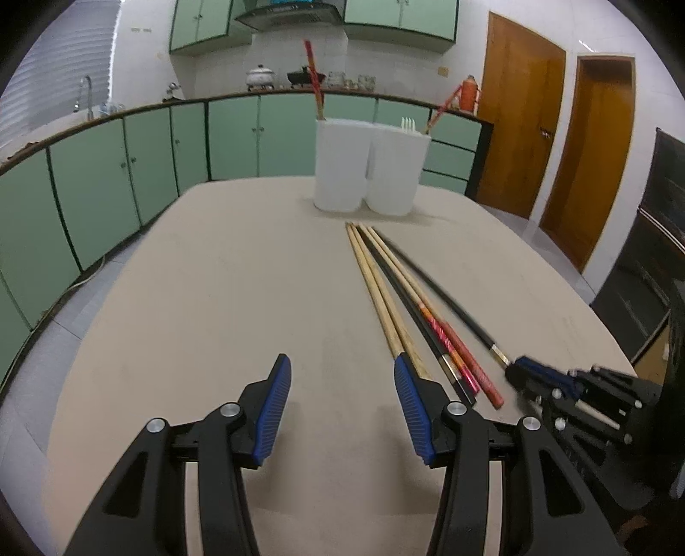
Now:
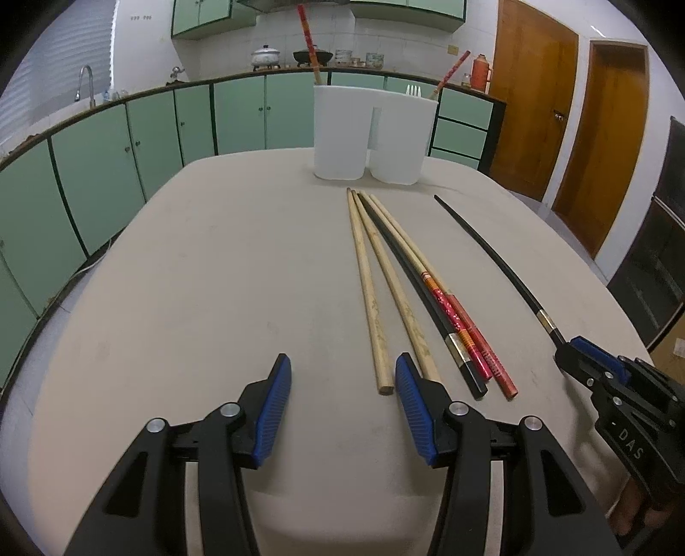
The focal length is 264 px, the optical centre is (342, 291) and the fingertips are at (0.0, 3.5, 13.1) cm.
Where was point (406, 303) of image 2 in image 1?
[405, 330]
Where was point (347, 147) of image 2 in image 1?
[346, 180]
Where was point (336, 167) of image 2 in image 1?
[335, 199]
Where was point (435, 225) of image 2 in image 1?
[428, 257]
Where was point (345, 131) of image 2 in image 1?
[345, 165]
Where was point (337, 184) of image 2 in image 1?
[336, 216]
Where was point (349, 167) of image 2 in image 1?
[348, 199]
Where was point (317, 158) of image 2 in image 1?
[317, 191]
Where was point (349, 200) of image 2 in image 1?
[349, 234]
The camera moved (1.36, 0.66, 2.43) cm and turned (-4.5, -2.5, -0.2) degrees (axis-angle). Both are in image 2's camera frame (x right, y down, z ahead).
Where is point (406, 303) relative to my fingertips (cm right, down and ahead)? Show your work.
Match in image 1: (405, 330)
Lens distortion: small
Corrected for the turn = (405, 330) rotated by (4.5, 2.5, 0.2) degrees = (417, 310)
Parallax in x = 417 - 406 = 11 px
Pixels from centre = 417 - 342 = 75 px
Depth = (focal length * move right - pixels from centre * move ahead) / parallax = (264 * 1.36 - 75 * 2.43) / 11 = (359.04 - 182.25) / 11 = 176.79 / 11 = 16.1 cm
Right of the camera = (x - centre x) * depth / focal length = (406 - 342) * 16.1 / 264 = 3.9 cm
Down from the camera = (y - centre y) * depth / focal length = (303 - 291) * 16.1 / 264 = 0.7 cm
Offset = (right, down, depth) - fingertips = (3.9, 0.7, 16.1) - (0.0, 3.5, 13.1) = (3.9, -2.8, 3.0) cm
Would closing now pinch that exact spot? no
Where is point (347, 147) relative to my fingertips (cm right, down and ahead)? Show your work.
Match in image 1: (346, 180)
Lens distortion: large, but it mostly cancels out here
Corrected for the turn = (346, 180) rotated by (4.5, 2.5, 0.2) degrees = (358, 155)
Parallax in x = 358 - 347 = 11 px
Pixels from centre = 358 - 342 = 16 px
Depth = (focal length * move right - pixels from centre * move ahead) / parallax = (264 * 1.36 - 16 * 2.43) / 11 = (359.04 - 38.88) / 11 = 320.16 / 11 = 29.1 cm
Right of the camera: about 0.6 cm
Down from the camera: about -17.8 cm
Offset = (right, down, depth) - fingertips = (0.6, -17.8, 29.1) - (0.0, 3.5, 13.1) = (0.6, -21.3, 16.0) cm
Would closing now pinch that exact spot? no
